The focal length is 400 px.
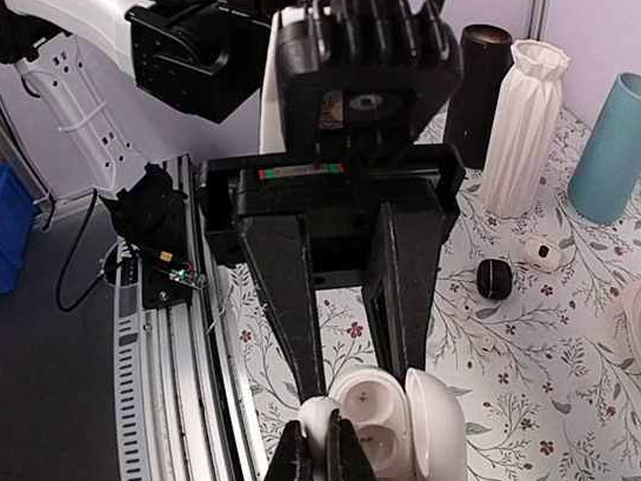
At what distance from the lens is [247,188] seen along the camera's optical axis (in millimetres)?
131

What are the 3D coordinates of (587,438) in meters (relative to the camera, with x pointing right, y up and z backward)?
(0.287, -0.214, -0.330)

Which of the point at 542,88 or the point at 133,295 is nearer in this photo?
the point at 542,88

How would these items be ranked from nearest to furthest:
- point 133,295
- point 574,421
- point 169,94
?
point 169,94 < point 574,421 < point 133,295

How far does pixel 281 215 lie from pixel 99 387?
44.3 cm

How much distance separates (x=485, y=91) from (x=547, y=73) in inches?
5.42

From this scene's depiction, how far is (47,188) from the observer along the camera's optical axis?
0.635 meters

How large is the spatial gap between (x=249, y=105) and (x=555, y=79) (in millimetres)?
488

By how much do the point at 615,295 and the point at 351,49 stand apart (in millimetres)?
542

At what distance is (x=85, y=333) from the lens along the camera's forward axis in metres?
0.479

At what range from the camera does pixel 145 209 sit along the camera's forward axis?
1.459 feet

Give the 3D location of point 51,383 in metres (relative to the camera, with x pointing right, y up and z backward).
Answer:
(-0.361, -0.196, -0.433)

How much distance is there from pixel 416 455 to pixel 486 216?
0.489 metres

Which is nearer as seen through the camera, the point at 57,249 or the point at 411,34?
the point at 411,34

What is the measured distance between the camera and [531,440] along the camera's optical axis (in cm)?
34.3

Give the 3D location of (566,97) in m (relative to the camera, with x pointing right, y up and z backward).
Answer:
(0.500, 0.287, -0.673)

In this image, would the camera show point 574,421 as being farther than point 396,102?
Yes

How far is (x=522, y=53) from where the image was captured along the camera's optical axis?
0.392m

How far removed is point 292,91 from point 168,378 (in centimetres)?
44.5

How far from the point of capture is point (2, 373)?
1.454 ft

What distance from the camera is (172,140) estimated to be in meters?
0.674

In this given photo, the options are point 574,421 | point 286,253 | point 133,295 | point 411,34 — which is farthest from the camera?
point 133,295

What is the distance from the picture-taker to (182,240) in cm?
55.1
